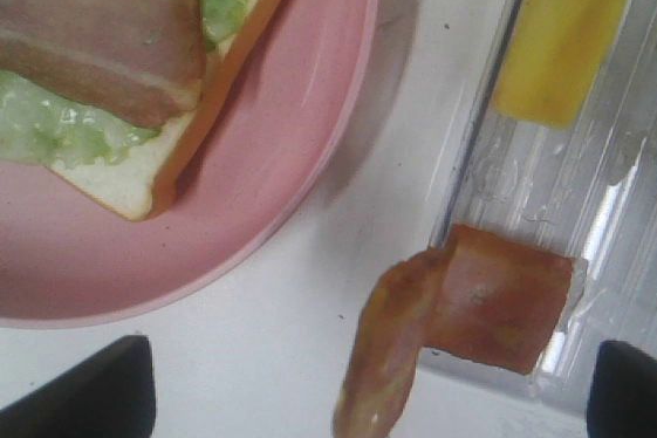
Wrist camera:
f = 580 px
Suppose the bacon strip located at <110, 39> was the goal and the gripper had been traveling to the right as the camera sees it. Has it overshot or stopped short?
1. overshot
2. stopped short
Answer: 1.
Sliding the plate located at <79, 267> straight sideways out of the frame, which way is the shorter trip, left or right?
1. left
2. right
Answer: 1.
